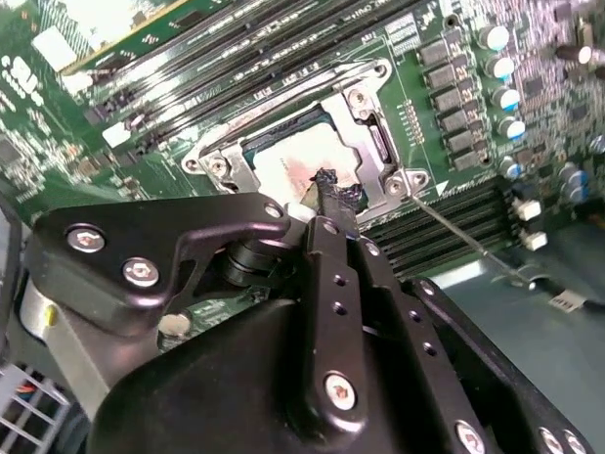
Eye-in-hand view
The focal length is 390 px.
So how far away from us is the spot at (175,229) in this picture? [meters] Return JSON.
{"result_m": 0.085}
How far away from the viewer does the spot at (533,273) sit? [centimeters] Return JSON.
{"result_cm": 19.6}
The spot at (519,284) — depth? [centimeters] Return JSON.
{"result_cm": 19.7}
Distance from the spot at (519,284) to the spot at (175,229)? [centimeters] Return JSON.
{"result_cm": 18.0}
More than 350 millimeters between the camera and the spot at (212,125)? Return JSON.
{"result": false}
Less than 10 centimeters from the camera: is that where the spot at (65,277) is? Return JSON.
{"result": true}
